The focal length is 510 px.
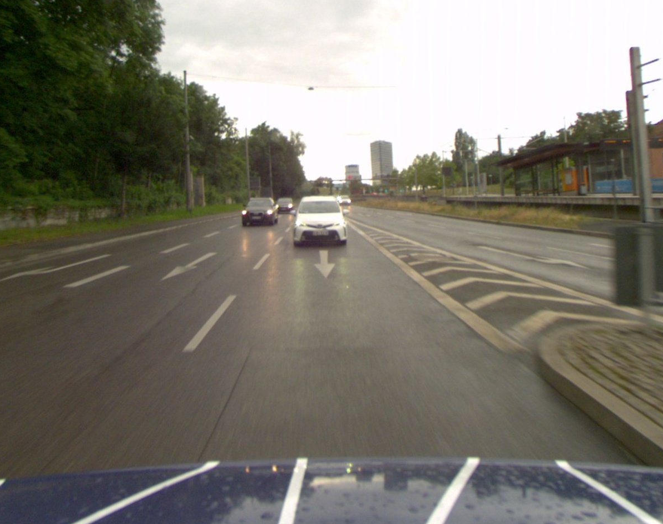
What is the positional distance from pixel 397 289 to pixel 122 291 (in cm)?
516

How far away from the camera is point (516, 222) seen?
23875 millimetres

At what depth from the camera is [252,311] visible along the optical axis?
307 inches

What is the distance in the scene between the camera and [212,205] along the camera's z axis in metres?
53.5

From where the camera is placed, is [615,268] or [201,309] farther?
[201,309]

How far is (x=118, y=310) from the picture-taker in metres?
8.09

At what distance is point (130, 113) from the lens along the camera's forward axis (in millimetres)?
27432

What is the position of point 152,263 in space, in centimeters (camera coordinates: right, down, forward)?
(-484, 3, 1330)

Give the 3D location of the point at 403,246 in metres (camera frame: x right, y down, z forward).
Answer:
(2.20, -0.55, 16.22)

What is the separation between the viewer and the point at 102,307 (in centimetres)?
812

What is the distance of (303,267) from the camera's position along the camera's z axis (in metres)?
11.9

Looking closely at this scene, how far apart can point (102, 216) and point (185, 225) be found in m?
4.56

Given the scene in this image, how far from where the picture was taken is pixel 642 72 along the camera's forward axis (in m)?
19.3

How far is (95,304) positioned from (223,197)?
53478 mm

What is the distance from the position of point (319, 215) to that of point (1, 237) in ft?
38.4

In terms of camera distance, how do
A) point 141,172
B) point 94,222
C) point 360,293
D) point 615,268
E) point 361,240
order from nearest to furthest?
point 615,268
point 360,293
point 361,240
point 94,222
point 141,172

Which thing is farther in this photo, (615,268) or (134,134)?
(134,134)

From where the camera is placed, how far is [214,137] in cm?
6347

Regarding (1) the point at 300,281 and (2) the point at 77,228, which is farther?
(2) the point at 77,228

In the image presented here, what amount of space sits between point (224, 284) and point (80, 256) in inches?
305

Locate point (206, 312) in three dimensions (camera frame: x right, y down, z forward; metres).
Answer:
(-1.92, 0.74, 7.66)

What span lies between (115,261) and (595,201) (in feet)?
84.7

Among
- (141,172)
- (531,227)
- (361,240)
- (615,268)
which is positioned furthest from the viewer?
(141,172)
